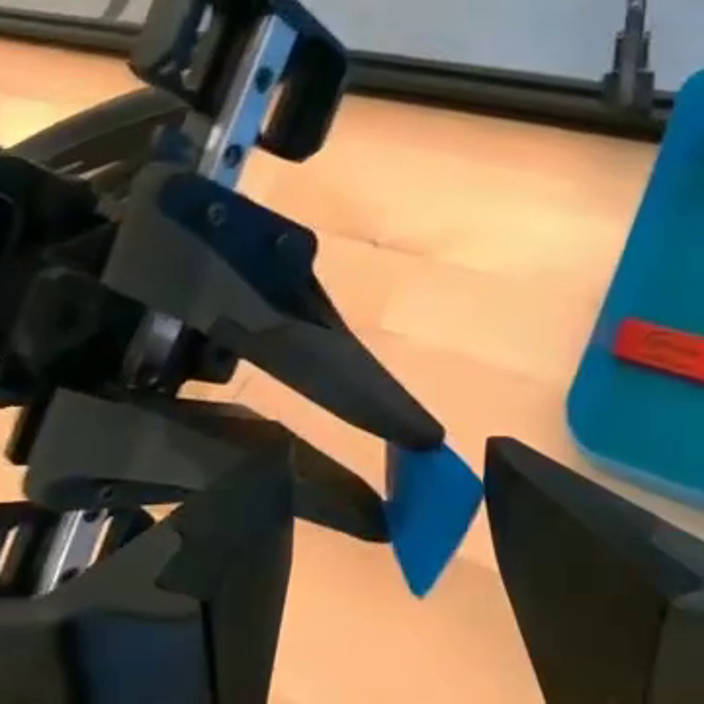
Please report the offset of the blue eraser from the fingertips as a signed x, y, z triple in inches along the camera axes x right, y up, z backward. -> (0.2, -0.4, -0.3)
